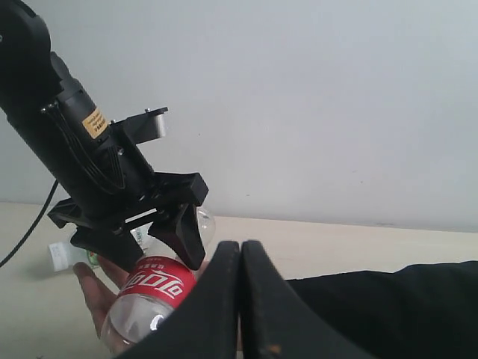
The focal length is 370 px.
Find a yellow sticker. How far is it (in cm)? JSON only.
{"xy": [92, 120], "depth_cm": 27.4}
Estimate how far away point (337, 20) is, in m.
0.585
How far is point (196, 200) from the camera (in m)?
0.308
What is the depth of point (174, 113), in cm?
68.3
